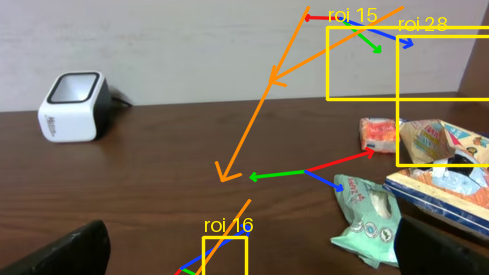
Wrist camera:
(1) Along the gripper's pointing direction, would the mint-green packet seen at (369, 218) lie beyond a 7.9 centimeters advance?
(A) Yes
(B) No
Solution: (A) Yes
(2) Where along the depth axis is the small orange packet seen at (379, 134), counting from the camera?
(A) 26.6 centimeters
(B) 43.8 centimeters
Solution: (B) 43.8 centimeters
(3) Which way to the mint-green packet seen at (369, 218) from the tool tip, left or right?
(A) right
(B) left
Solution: (A) right
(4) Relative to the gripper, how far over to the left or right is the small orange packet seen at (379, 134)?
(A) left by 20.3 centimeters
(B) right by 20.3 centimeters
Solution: (B) right by 20.3 centimeters
